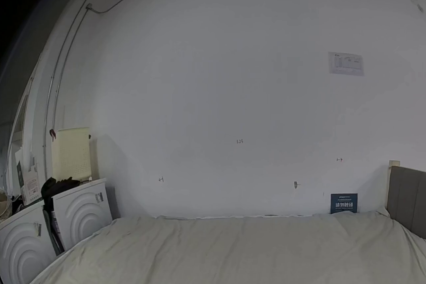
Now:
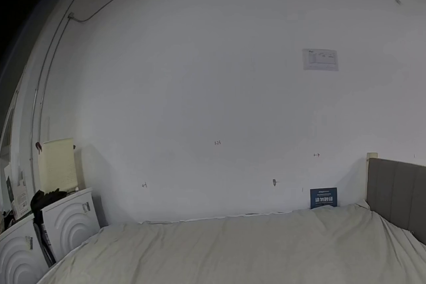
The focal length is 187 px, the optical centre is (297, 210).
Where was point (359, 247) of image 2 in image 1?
[382, 255]
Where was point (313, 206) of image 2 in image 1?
[333, 211]
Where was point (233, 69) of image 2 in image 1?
[259, 68]
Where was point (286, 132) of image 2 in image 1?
[310, 135]
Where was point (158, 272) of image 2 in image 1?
[175, 270]
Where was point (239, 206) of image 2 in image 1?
[258, 207]
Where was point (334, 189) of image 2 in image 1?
[355, 195]
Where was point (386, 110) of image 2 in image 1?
[409, 118]
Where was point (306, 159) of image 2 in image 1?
[329, 163]
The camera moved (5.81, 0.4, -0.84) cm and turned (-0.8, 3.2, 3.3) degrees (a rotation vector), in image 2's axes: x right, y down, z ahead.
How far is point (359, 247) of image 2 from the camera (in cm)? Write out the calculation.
In image 1: (382, 255)
Lens distortion: too large to triangulate
Depth by eye ≈ 64.4 cm
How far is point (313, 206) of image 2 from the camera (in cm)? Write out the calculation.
In image 1: (333, 211)
Lens distortion: small
Without the rotation = (333, 211) rotated by (0.8, -3.2, -3.3) degrees = (322, 207)
Parallax in x = 322 - 313 = 9 px, too small to triangulate
Depth by eye ≈ 121.5 cm
